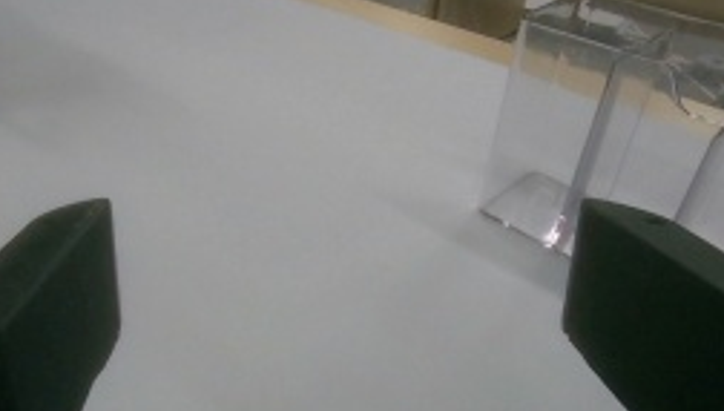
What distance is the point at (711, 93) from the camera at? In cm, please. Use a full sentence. From the viewpoint of this photo, the point at (711, 93) is 28.8 cm away.
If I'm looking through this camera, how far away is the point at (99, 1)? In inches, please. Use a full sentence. The depth of the point at (99, 1) is 20.9 in.
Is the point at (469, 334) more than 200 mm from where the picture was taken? Yep
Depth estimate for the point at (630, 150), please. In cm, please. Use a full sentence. From the viewpoint of this photo, the point at (630, 150) is 26.5 cm away.
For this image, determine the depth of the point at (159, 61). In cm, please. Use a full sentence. The z-distance from the camera to the point at (159, 61) is 44.3 cm.
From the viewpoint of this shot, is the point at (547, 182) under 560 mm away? Yep
